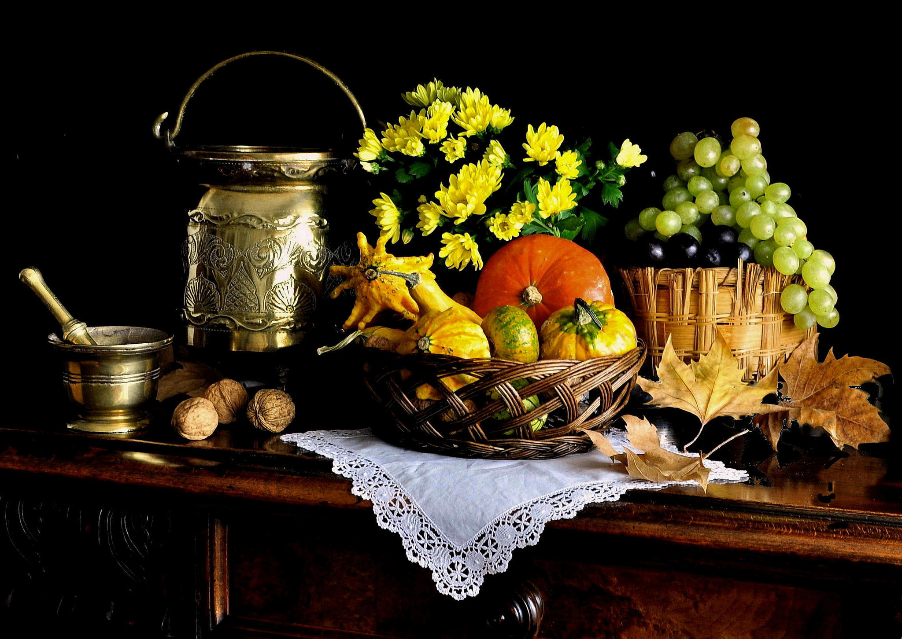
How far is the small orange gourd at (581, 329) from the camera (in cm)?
178.6
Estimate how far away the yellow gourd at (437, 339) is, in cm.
178.0
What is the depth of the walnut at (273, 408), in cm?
186.5
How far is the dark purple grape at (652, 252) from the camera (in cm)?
187.7
